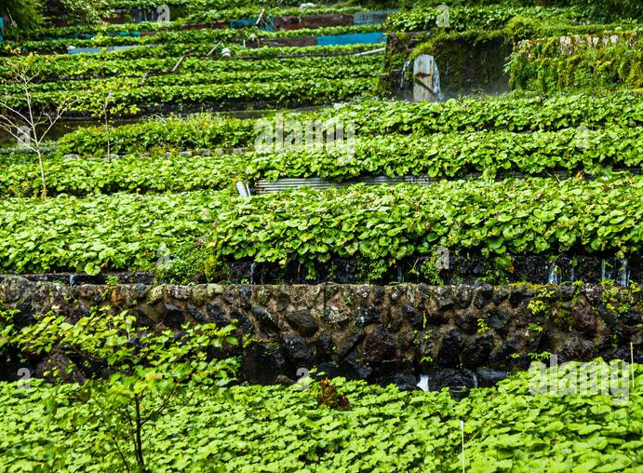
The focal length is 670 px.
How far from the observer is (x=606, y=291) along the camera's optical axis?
650 cm

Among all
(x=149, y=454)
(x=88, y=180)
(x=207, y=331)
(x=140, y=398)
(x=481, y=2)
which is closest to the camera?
(x=140, y=398)

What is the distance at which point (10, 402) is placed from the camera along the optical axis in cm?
650

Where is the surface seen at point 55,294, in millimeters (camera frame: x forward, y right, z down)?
(7394, -2948, 633)

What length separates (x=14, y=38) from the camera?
78.1ft

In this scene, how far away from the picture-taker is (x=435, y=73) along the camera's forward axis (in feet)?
51.0

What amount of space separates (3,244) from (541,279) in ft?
20.4

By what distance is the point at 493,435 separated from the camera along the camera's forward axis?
4966 mm

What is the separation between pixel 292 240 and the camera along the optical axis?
7460 mm

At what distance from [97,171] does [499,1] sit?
1510 cm

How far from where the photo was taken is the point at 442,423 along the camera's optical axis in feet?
18.2

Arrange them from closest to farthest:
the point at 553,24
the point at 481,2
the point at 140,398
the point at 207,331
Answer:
the point at 140,398 → the point at 207,331 → the point at 553,24 → the point at 481,2

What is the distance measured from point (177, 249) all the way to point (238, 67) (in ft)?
43.0

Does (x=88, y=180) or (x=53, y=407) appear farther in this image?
(x=88, y=180)

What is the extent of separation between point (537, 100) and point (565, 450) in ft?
30.3

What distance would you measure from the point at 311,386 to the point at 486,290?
1.97 metres

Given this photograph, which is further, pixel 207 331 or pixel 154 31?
pixel 154 31

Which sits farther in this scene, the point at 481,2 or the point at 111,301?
the point at 481,2

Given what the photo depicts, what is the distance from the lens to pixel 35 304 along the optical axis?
7.40 meters

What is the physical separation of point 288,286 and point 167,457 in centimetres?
242

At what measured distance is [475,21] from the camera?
17.8 metres

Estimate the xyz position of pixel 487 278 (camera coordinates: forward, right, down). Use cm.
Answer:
(700, 170, 42)

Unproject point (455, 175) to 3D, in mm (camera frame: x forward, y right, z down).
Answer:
(9873, 1971, -914)
